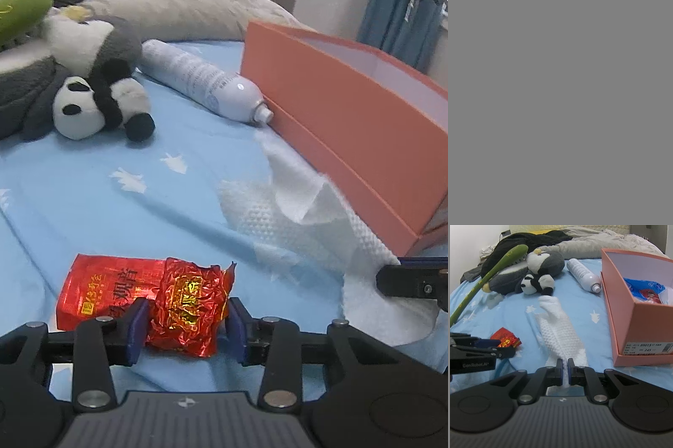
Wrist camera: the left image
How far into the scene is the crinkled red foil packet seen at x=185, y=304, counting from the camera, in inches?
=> About 5.8 inches.
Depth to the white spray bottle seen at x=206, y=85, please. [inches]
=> 14.3 inches.
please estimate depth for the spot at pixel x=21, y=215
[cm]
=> Looks like 20.3 centimetres.
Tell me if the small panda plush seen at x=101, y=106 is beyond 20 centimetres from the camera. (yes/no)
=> yes
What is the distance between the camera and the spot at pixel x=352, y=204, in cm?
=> The depth is 29.3 centimetres.
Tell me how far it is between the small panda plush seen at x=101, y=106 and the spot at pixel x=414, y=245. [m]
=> Roughly 0.313 metres in a straight line.
